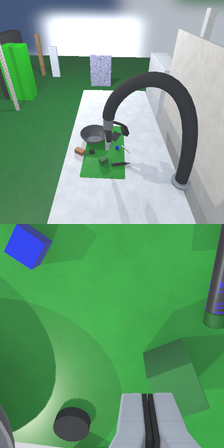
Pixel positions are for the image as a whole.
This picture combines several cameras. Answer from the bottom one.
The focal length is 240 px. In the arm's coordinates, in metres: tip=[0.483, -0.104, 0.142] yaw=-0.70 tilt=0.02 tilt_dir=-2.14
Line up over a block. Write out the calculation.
Block: at (175, 376)
Spot straight below the gripper: (138, 340)
Error right in the image ≈ 0.023 m
Error up in the image ≈ -0.010 m
Image right, in the arm's axes = (cos(yaw), sin(yaw)) = (cos(-0.70), sin(-0.70)) = (0.765, -0.644)
Image up, in the arm's axes = (-sin(yaw), cos(yaw)) = (0.644, 0.765)
Move = error right * image right + error up * image up = 0.023 * (0.765, -0.644) + (-0.010) * (0.644, 0.765) = (0.011, -0.022) m
New position = tip + move = (0.483, -0.104) + (0.011, -0.022) = (0.494, -0.126) m
Distance to move = sqrt(0.011^2 + (-0.022)^2) = 0.025 m
Lined up to begin with (within 0.02 m)? 0.025 >= 0.02, so no
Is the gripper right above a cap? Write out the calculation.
Cap: at (72, 424)
Spot straight below the gripper: (138, 340)
Error right in the image ≈ -0.056 m
Error up in the image ≈ -0.076 m
Image right, in the arm's axes = (cos(yaw), sin(yaw)) = (cos(-0.70), sin(-0.70)) = (0.765, -0.644)
Image up, in the arm's axes = (-sin(yaw), cos(yaw)) = (0.644, 0.765)
Move = error right * image right + error up * image up = -0.056 * (0.765, -0.644) + (-0.076) * (0.644, 0.765) = (-0.092, -0.022) m
New position = tip + move = (0.483, -0.104) + (-0.092, -0.022) = (0.391, -0.126) m
Distance to move = sqrt((-0.092)^2 + (-0.022)^2) = 0.095 m
Lined up (within 0.02 m)? 0.095 >= 0.02, so no
